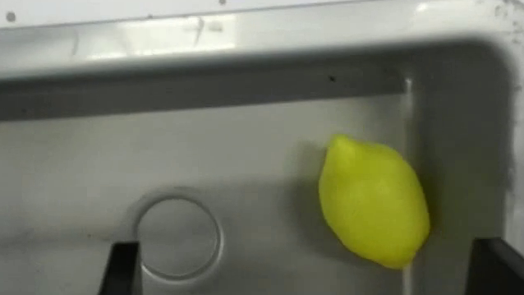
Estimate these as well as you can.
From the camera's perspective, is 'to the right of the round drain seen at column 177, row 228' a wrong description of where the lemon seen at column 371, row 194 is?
no
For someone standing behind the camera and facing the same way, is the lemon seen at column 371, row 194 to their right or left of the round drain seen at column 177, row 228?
right
